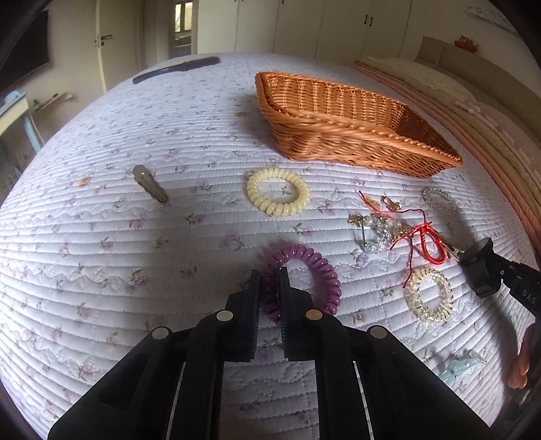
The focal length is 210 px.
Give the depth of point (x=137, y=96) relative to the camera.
35 centimetres
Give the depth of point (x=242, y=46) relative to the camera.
140 centimetres
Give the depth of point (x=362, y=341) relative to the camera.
6 centimetres
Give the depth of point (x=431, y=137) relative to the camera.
24 centimetres
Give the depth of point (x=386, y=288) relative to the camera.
13 centimetres
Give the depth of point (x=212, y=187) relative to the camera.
18 centimetres
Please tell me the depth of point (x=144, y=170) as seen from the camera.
17 centimetres
